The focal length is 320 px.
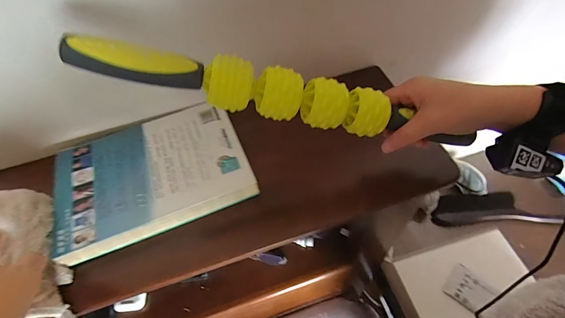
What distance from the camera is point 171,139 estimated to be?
0.44m

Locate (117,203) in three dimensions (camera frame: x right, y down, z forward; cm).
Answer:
(-20.0, 5.4, 38.3)

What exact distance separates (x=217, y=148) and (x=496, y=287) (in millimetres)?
734

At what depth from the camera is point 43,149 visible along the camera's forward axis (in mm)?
448

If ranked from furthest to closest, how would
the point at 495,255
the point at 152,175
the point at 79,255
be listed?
the point at 495,255
the point at 152,175
the point at 79,255

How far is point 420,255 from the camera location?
0.80 meters

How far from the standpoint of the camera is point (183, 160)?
1.376 ft

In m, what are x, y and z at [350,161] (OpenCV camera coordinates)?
(0.103, 0.004, 0.477)

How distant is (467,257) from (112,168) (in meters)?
0.81

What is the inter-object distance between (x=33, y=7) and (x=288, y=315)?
0.81m

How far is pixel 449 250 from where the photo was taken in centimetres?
80.0

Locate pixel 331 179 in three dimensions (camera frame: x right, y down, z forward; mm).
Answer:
(74, 31, 479)

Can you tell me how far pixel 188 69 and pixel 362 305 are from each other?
32.89 inches

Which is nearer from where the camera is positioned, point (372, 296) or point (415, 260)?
point (415, 260)

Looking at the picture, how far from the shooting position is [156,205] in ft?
1.24

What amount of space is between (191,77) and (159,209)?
0.17 m

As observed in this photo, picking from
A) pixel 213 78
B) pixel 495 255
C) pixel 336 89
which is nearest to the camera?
pixel 213 78

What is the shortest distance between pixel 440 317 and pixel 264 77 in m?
0.71

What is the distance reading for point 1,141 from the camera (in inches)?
16.46

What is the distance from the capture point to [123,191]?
1.291 ft

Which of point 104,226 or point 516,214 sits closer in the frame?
point 104,226

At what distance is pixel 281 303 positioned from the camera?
2.743 feet

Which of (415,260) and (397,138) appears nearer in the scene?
(397,138)
